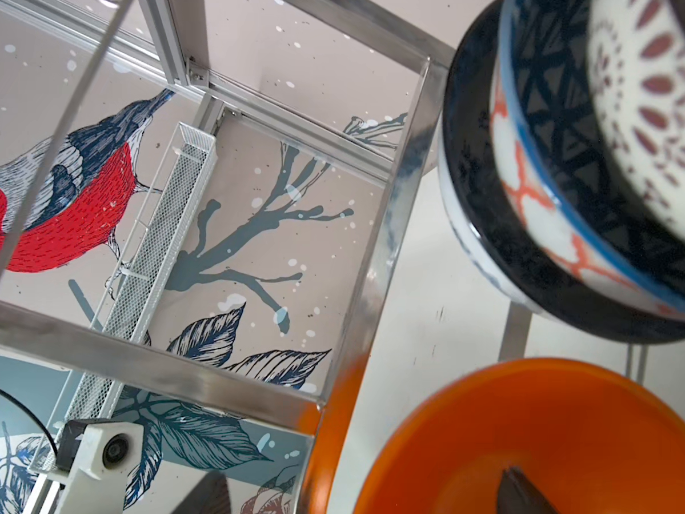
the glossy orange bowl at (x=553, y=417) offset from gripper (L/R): right: 0.057 meters
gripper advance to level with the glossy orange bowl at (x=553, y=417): 0.020 meters
